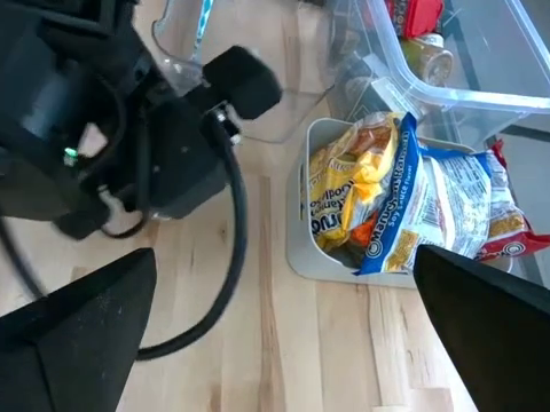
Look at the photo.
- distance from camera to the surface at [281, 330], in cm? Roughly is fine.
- approximately 34 centimetres
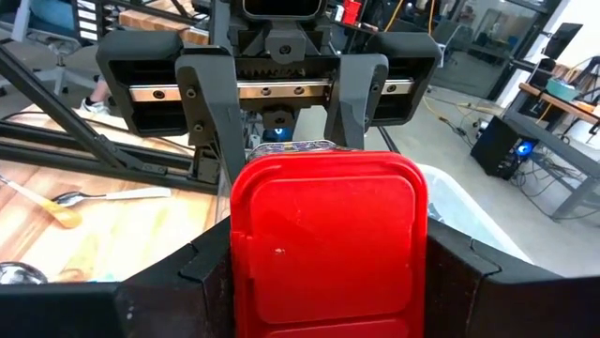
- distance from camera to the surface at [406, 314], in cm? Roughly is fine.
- approximately 8 centimetres
